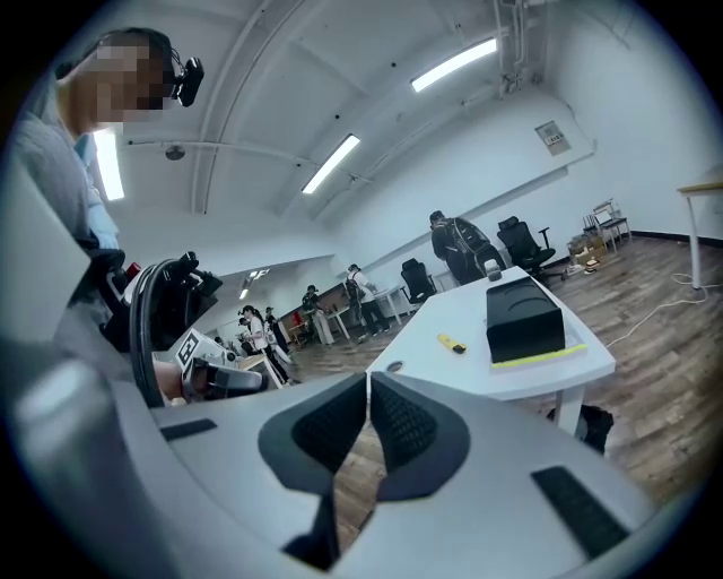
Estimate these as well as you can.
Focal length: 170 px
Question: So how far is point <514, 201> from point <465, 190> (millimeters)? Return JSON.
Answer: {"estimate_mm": 867}

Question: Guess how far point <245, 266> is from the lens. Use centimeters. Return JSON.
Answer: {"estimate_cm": 248.0}

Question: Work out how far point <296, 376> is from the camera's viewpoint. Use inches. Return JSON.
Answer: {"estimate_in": 111.5}

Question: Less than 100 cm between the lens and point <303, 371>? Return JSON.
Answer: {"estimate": false}

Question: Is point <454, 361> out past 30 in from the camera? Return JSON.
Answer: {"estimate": false}

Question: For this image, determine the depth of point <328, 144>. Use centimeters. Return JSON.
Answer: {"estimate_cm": 219.5}

